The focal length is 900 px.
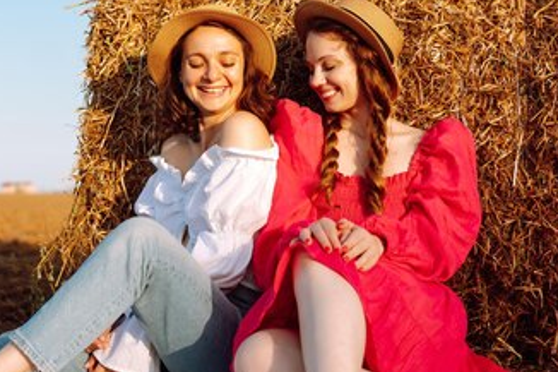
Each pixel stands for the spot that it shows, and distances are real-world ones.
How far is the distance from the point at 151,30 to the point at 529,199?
1.99 m

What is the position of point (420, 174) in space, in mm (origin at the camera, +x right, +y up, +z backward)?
(538, 47, -3461)

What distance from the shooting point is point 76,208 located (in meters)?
4.49

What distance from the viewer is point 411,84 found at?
4156mm

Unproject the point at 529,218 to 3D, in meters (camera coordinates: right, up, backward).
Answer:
(1.13, -0.15, -4.13)

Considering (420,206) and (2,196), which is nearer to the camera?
(420,206)

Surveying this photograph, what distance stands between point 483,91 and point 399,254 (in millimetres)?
1243

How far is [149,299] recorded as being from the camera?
123 inches

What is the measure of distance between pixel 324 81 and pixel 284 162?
36cm

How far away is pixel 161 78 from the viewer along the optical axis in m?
4.04

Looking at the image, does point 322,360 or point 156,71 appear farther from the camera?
point 156,71

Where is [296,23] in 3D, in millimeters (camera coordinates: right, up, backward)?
(77, 702, -3882)

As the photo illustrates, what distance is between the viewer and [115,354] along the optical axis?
336cm

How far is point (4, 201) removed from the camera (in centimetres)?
1886

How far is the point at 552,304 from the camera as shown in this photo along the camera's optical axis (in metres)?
4.15

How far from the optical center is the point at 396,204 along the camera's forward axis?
136 inches

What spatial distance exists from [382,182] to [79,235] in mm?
1743

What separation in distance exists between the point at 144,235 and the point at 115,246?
0.10 metres

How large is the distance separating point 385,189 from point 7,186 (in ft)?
98.3

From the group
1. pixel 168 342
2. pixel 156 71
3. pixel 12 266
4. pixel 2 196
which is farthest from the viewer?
pixel 2 196

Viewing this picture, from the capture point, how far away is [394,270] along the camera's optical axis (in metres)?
3.08

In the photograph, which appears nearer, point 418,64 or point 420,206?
point 420,206

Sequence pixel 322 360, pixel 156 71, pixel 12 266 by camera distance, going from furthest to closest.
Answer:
pixel 12 266 → pixel 156 71 → pixel 322 360
